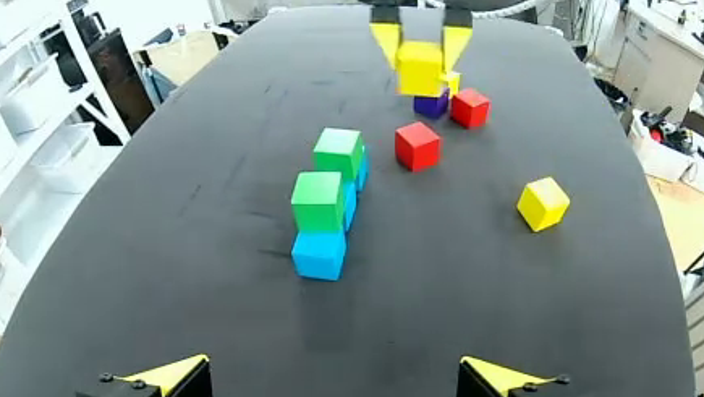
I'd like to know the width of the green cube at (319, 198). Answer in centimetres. 3 cm
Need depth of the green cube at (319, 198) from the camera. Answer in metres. 0.22 m
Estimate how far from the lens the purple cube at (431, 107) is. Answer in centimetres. 35 cm
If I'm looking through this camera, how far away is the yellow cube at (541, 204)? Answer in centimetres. 23 cm
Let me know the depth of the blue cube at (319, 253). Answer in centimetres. 23 cm
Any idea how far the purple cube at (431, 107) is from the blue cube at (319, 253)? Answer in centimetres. 23 cm
